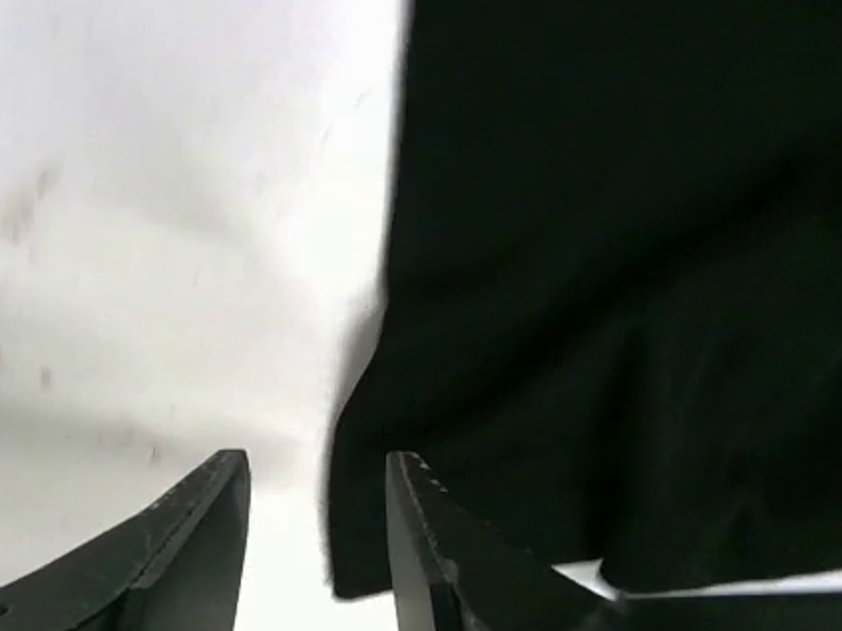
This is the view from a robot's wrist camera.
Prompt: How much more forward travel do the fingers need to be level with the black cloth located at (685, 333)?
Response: 2.3 in

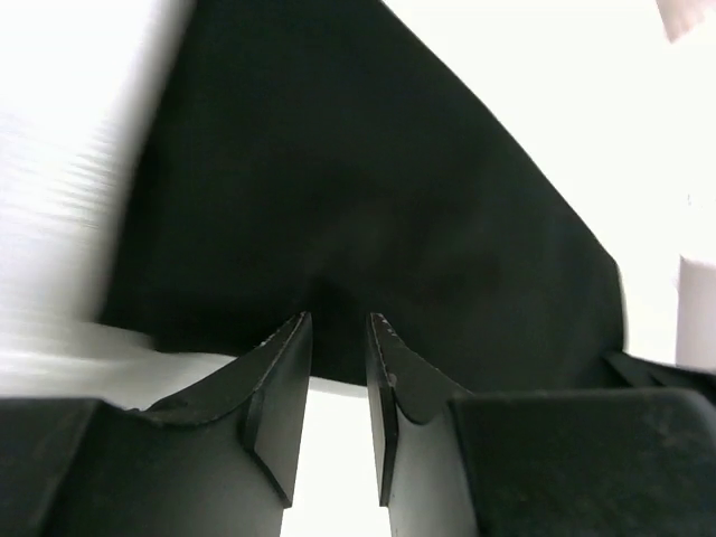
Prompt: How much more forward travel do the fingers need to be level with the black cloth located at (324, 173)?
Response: 2.5 in

